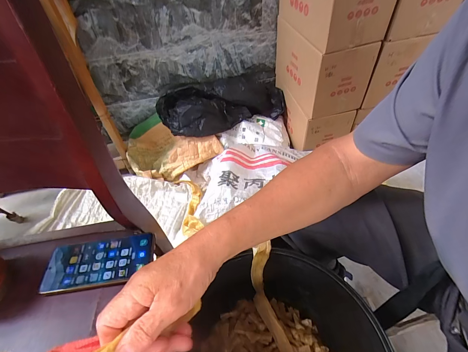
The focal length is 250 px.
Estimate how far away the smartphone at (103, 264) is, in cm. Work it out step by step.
Edge pixels: (44, 272), (153, 254)
Actual span across the view ≈ 17.4 cm
Apparent span = √((153 − 44)² + (272 − 254)²) = 110 px
Depth = focal length × actual span / apparent span = 250 × 17.4 / 110 = 39.5 cm
